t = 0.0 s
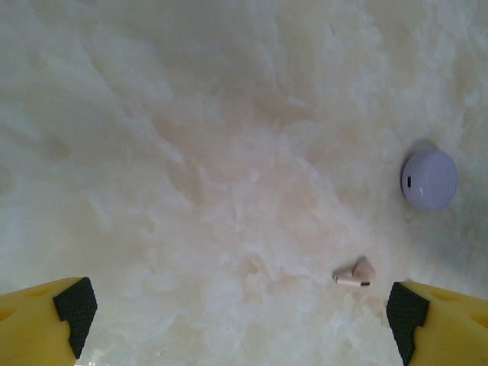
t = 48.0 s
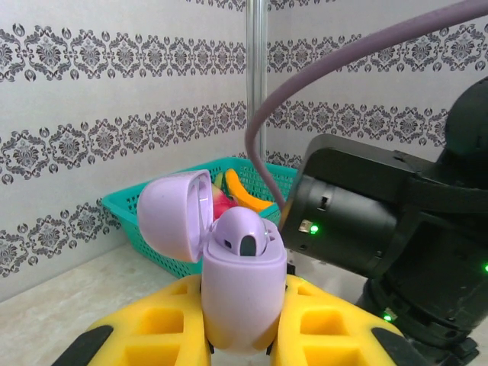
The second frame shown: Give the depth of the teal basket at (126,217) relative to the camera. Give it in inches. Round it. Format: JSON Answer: {"value_in": 18}
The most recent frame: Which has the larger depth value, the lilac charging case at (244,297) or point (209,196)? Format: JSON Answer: {"value": "point (209,196)"}
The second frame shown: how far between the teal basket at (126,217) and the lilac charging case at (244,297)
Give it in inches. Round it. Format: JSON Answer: {"value_in": 17}
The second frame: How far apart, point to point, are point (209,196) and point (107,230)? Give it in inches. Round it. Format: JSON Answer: {"value_in": 20}
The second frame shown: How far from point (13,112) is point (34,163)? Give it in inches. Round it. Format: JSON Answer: {"value_in": 3}
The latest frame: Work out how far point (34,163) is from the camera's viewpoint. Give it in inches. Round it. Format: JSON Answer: {"value_in": 17}
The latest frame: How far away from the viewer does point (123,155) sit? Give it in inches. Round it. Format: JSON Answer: {"value_in": 21}
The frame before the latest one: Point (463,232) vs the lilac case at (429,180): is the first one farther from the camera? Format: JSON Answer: {"value": true}
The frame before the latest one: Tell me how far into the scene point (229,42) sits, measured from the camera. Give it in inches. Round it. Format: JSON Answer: {"value_in": 7}
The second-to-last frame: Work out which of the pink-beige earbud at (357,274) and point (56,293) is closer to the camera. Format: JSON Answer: {"value": "point (56,293)"}
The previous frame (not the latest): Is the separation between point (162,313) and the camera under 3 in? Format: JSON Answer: {"value": false}
